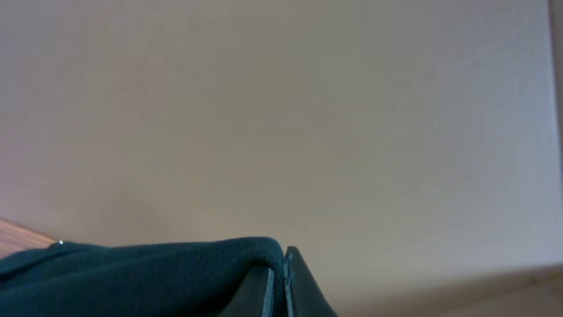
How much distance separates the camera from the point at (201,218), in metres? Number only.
0.478
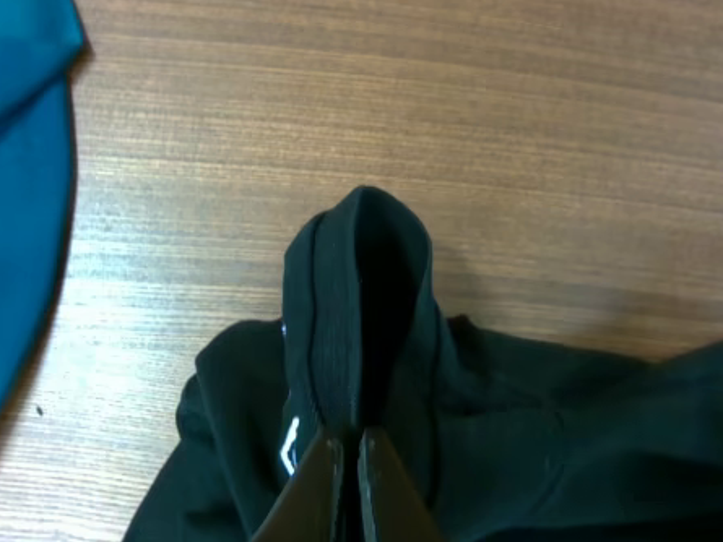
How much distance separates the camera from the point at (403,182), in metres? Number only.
0.296
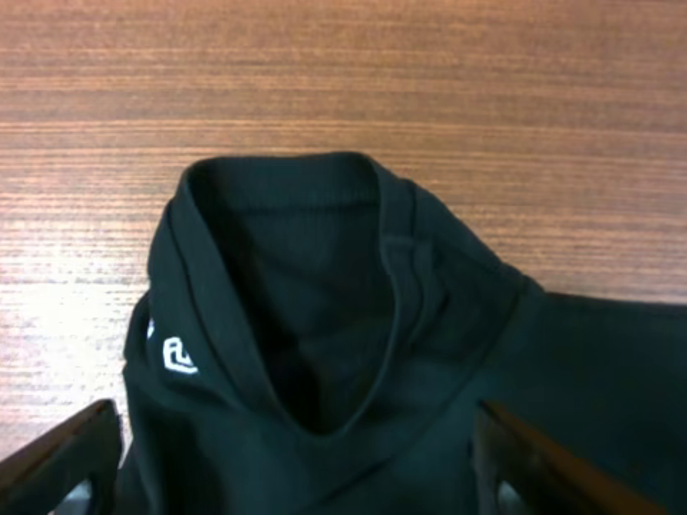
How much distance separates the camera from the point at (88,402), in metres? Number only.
0.169
